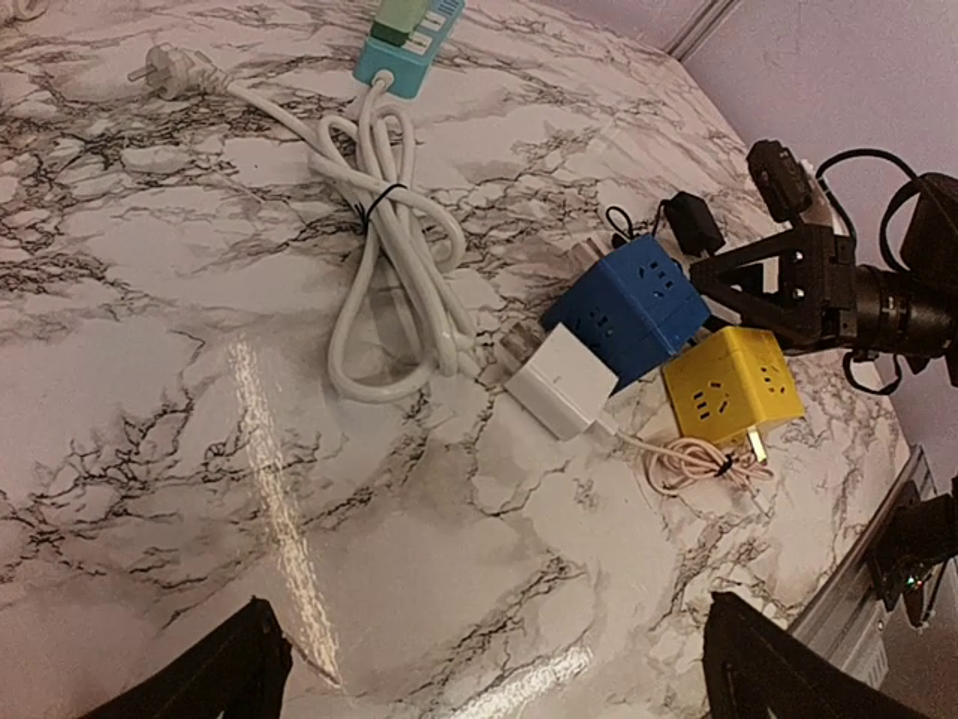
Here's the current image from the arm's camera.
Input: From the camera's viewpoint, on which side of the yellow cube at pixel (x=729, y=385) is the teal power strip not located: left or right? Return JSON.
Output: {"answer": "right"}
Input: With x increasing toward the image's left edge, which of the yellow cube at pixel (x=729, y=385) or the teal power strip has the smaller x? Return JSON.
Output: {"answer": "the yellow cube"}
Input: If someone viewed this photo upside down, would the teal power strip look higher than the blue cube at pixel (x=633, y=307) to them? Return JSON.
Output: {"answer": "no"}
